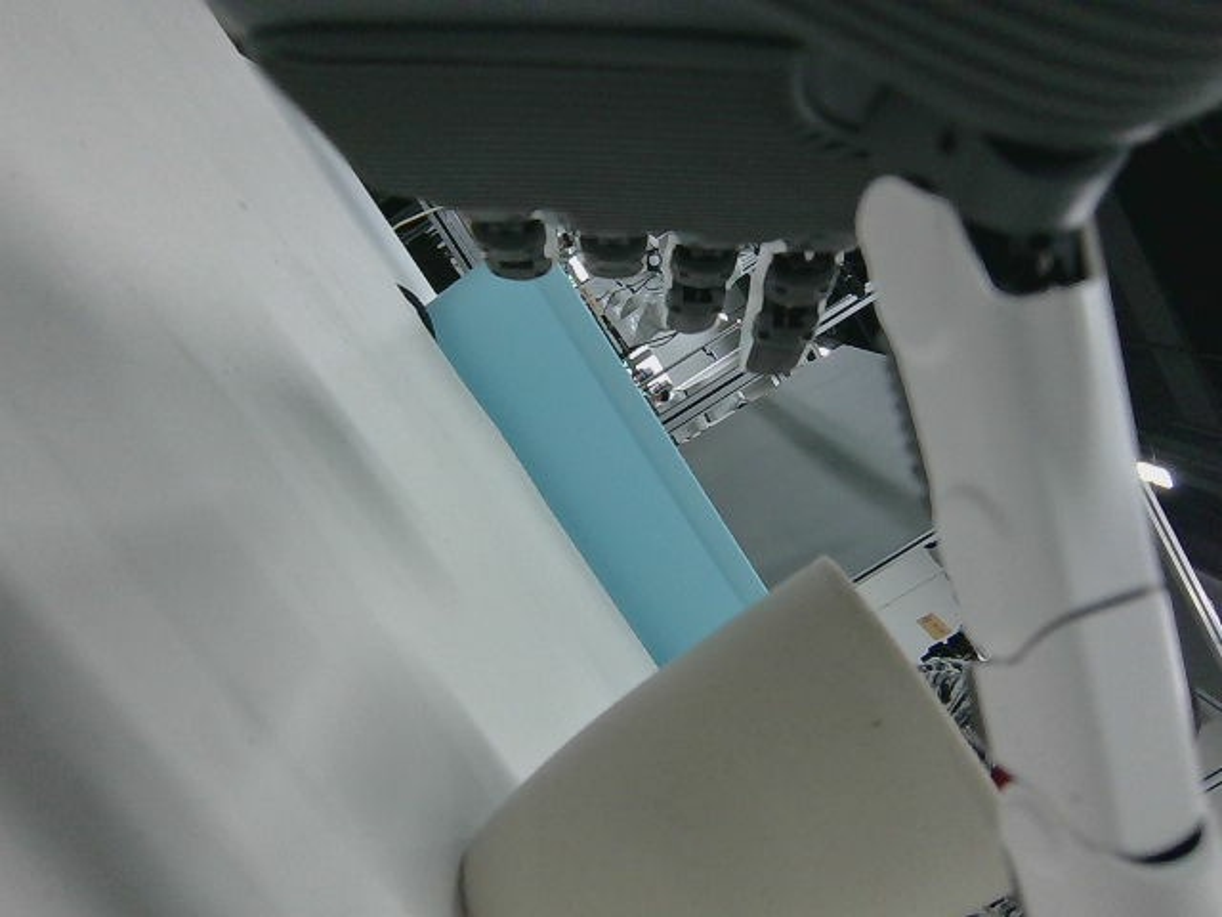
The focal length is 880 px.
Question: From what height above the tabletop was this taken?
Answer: 95 millimeters

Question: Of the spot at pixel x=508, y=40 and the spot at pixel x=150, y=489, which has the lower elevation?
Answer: The spot at pixel x=150, y=489

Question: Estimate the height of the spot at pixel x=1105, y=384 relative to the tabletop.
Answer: 128 millimeters

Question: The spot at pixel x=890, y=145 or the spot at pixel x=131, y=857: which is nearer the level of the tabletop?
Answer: The spot at pixel x=131, y=857

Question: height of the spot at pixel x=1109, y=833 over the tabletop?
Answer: 109 millimeters

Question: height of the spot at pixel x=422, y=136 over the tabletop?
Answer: 89 millimeters

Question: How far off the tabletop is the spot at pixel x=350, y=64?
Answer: 88 millimeters

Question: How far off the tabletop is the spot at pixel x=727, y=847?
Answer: 62 millimeters

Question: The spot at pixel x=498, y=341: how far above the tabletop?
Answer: 30 millimeters

